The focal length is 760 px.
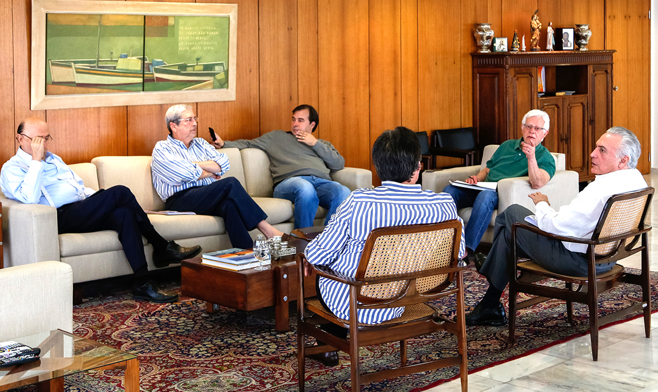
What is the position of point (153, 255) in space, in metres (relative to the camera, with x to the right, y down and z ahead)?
(-1.16, 0.39, 5.00)

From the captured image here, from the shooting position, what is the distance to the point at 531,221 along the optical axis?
3.83 metres

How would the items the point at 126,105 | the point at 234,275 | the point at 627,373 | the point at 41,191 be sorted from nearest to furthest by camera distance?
the point at 627,373
the point at 234,275
the point at 41,191
the point at 126,105

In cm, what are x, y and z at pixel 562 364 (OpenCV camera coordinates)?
(109, 79, 355)

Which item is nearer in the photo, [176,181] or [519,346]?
[519,346]

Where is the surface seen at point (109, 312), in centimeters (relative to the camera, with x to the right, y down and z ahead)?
(-131, 70, 456)

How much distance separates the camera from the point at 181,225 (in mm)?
5156

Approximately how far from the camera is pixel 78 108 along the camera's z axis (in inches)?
224

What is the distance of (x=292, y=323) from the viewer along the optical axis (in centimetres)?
430

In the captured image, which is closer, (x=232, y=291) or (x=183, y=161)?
(x=232, y=291)

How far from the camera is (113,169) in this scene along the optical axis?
5.43m

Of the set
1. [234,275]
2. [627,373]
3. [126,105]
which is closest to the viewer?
[627,373]

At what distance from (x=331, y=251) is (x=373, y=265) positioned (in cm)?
24

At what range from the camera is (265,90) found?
6.72m

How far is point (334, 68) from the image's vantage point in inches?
282

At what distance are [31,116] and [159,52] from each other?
3.90 feet

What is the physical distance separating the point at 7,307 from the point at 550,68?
800 centimetres

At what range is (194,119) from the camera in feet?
18.7

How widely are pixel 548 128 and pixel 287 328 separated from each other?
2.59 metres

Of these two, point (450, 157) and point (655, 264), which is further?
point (450, 157)

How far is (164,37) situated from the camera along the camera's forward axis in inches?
237

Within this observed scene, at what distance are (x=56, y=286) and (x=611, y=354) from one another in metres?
2.56

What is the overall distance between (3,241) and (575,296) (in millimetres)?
3364
